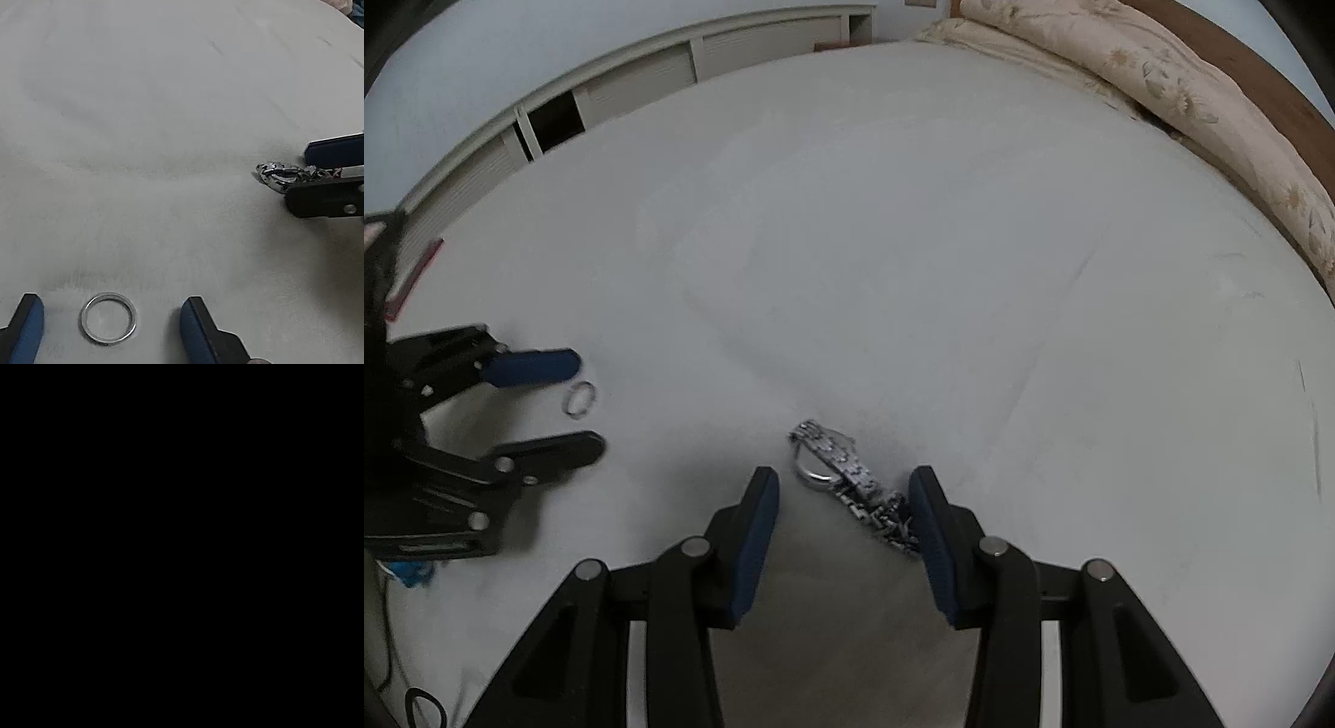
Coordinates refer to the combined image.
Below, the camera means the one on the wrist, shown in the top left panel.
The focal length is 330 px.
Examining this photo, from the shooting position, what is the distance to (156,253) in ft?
0.456

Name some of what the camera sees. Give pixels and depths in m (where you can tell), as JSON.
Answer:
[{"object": "thin silver ring bangle", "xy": [107, 319]}, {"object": "white bed sheet", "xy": [77, 122], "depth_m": 0.192}, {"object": "watch", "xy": [277, 175], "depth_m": 0.196}]

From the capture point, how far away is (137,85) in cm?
23.8

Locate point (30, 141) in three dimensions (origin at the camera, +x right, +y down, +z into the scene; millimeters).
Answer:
(-85, -25, 172)

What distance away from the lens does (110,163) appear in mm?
172

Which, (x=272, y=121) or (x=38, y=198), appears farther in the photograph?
(x=272, y=121)

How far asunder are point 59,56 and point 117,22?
0.400ft

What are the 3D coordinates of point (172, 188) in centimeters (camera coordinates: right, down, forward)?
(-0.5, 0.3, 16.9)

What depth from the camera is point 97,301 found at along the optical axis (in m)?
0.117

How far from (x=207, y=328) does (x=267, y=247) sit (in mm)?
72

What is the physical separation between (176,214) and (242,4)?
562mm

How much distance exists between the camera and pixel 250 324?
125mm

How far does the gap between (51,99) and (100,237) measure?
0.118 metres

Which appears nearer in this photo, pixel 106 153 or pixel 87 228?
pixel 87 228

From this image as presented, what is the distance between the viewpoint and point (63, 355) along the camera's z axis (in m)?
0.098

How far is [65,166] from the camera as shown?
0.535ft

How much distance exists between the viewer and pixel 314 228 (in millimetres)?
174

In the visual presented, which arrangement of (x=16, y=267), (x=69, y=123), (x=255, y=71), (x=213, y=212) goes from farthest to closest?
(x=255, y=71) → (x=69, y=123) → (x=213, y=212) → (x=16, y=267)
